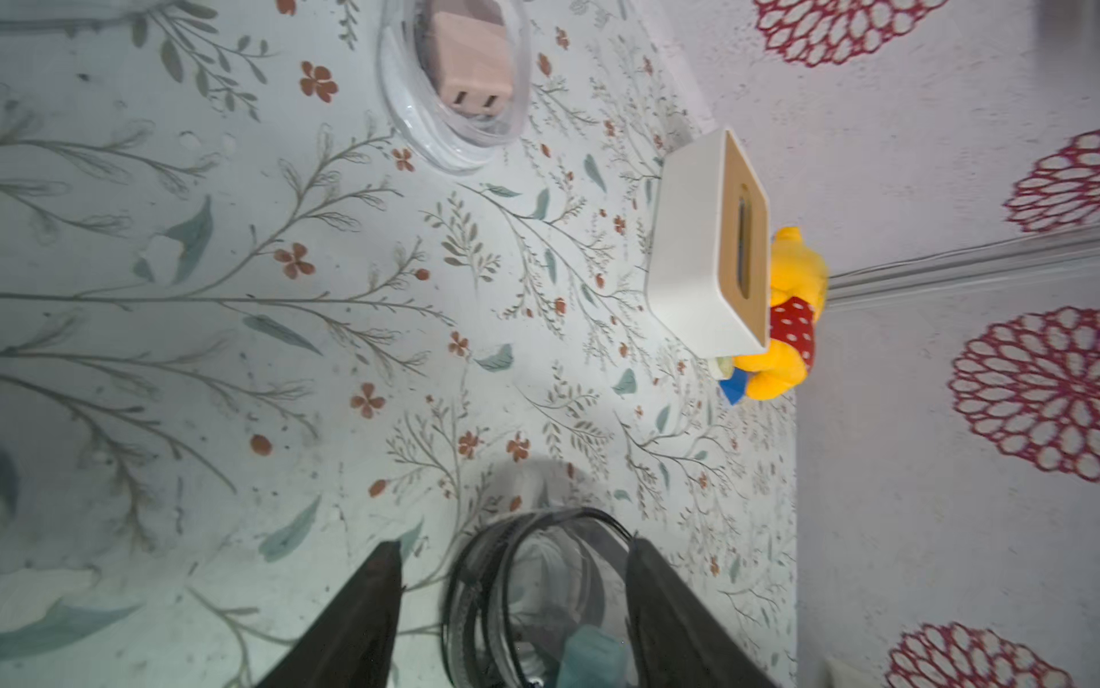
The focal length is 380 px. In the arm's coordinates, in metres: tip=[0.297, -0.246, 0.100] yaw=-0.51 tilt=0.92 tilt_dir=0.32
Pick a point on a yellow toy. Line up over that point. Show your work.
Yellow toy: pixel (781, 366)
Spot straight below the gripper: (381, 497)
Error right in the picture ≈ 0.435 m
Error up in the picture ≈ 0.075 m
Picture right, in the arm's axes = (cos(yaw), sin(yaw)) = (cos(-0.51), sin(-0.51)) = (0.873, -0.488)
Picture up, in the arm's axes = (-sin(yaw), cos(yaw)) = (0.488, 0.873)
Move = error right × picture right + error up × picture up = 0.435 × (0.873, -0.488) + 0.075 × (0.488, 0.873) = (0.416, -0.147) m
Goal = tip + move = (0.297, -0.246) + (0.416, -0.147) = (0.713, -0.393) m
Distance to move = √(0.416² + (-0.147)²) = 0.441 m
Already lined up (within 0.02 m)? 0.441 ≥ 0.02, so no
